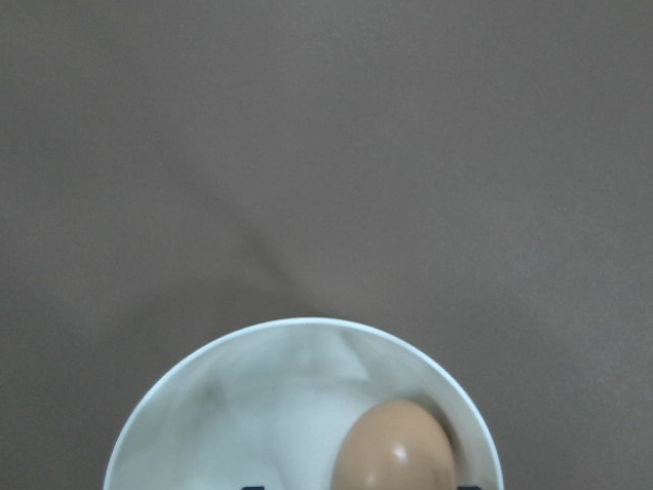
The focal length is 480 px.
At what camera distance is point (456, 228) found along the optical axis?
189 millimetres

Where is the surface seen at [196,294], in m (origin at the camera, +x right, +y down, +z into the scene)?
(-0.050, 0.019, 0.183)

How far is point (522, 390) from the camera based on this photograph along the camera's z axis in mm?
196

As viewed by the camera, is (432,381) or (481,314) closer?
(432,381)

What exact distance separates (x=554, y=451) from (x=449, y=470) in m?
0.07

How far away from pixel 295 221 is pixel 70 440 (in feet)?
0.40

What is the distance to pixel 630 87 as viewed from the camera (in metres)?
0.19

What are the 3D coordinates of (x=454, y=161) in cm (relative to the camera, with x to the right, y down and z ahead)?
(5.0, -3.2, 18.6)

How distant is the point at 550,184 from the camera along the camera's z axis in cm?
19.0

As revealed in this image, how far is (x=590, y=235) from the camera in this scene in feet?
0.63

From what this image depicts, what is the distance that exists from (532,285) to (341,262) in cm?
7.8

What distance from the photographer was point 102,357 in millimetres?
182

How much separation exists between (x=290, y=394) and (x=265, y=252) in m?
0.06

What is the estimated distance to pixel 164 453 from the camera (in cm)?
16.5

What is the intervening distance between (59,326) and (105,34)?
4.32 inches

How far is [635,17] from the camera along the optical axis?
0.19m

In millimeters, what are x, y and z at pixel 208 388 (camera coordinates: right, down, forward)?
(-43, 52, 173)

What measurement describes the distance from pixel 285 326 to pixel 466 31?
131 millimetres

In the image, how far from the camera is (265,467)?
0.18 m
